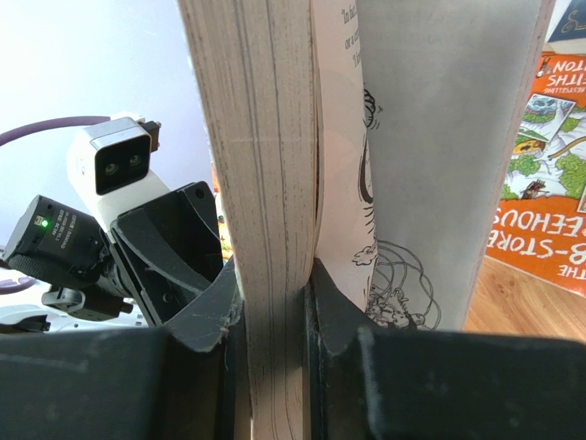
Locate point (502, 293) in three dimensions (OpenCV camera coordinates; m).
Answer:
(0.193, 0.067, 0.368)

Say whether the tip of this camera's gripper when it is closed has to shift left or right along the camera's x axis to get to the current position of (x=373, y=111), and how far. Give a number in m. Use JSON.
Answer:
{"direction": "right", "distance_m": 0.030}

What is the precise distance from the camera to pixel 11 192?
729 mm

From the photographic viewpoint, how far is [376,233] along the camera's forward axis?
0.481ft

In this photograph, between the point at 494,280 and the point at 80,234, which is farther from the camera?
the point at 494,280

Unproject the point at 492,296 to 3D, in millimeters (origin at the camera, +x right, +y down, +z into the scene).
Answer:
(188, 71, 373)

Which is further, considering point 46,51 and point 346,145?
point 46,51

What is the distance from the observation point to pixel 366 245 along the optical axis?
0.13 meters

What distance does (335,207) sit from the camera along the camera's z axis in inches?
4.46

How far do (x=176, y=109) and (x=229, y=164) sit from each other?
672mm

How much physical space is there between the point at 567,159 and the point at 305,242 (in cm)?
32.8

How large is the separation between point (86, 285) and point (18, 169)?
0.52 meters

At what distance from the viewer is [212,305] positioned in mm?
94

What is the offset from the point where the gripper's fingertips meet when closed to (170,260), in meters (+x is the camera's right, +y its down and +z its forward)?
(-0.070, 0.008, 0.090)

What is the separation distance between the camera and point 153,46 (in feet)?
2.05

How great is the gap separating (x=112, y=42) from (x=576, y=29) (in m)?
0.60

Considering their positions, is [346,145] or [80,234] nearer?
[346,145]

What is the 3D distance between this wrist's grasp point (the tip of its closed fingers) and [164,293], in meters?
0.13

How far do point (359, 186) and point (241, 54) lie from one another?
5.9 cm

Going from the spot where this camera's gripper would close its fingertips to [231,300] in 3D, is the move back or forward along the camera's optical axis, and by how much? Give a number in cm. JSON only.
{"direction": "back", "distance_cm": 5.1}

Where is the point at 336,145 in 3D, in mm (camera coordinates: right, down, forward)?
(11, -19, 102)

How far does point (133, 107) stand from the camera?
0.68 metres

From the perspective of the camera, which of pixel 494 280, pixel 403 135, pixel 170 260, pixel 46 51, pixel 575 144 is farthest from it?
pixel 46 51

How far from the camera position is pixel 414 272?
5.74 inches

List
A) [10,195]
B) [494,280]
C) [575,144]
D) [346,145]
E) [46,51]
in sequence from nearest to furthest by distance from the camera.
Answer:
1. [346,145]
2. [575,144]
3. [494,280]
4. [46,51]
5. [10,195]

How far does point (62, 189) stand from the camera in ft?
2.44
